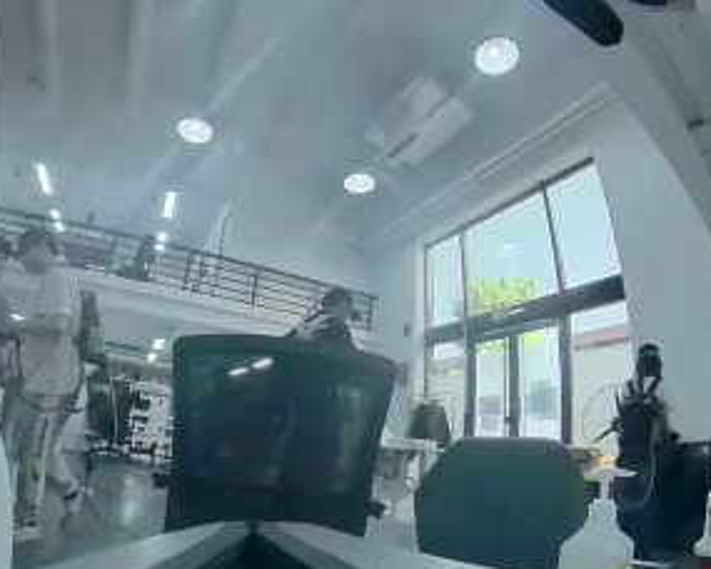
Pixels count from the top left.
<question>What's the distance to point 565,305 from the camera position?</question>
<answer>It's 15.3 ft away.</answer>
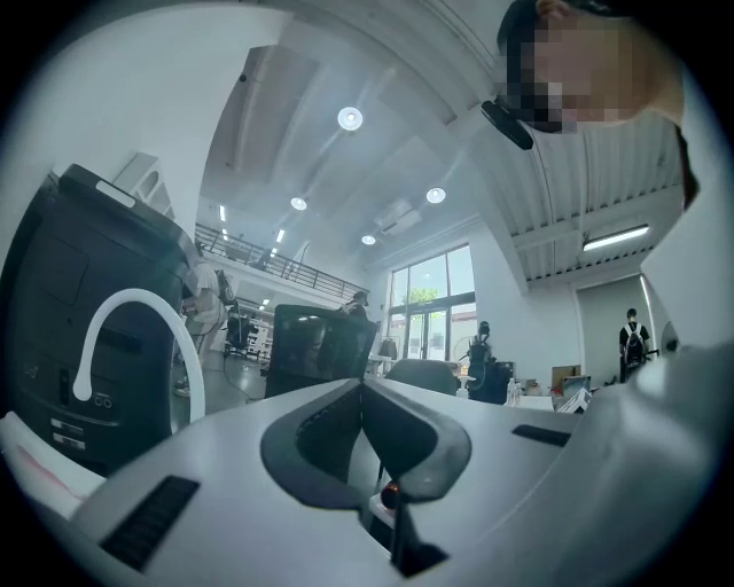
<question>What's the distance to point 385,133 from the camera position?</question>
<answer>It's 9.8 ft away.</answer>
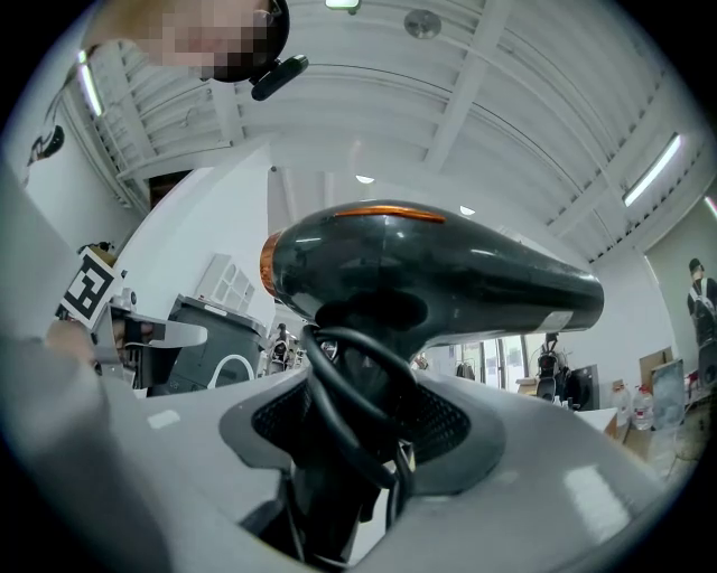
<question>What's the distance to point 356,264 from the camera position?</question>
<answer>It's 0.3 ft away.</answer>
